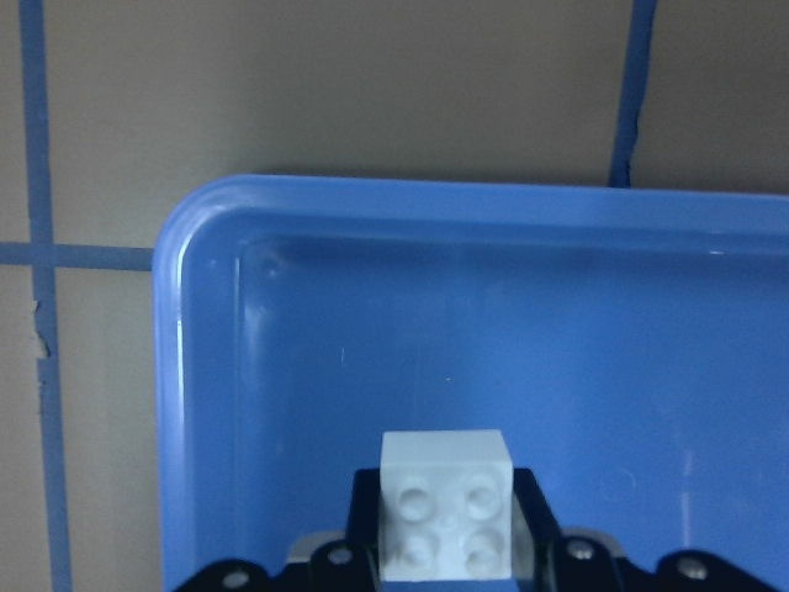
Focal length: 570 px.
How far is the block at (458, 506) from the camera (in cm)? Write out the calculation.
Actual size ≈ 3.1 cm
Edge pixels: (382, 506), (511, 506)
Size in the image = 511 - 382 = 129 px
Depth = focal length * actual size / size in the image = 570 * 3.1 / 129 = 13.7 cm
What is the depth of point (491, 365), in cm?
25.1
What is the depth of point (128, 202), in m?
0.240
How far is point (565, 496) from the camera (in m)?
0.263
